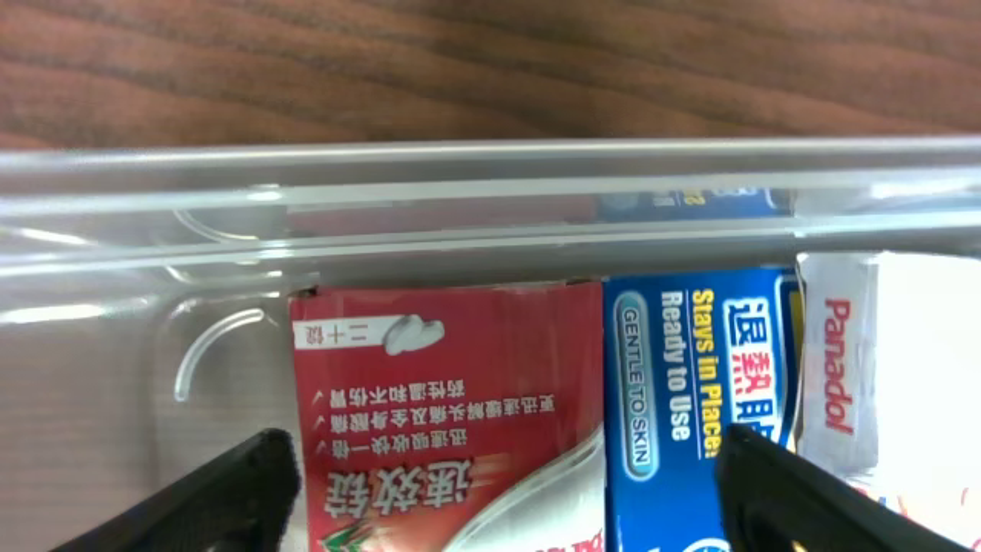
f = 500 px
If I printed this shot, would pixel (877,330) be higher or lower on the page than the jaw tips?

Higher

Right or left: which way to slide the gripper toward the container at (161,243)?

Left

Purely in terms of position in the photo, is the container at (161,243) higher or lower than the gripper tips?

Higher

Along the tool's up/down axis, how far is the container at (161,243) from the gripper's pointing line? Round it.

Up 2 cm

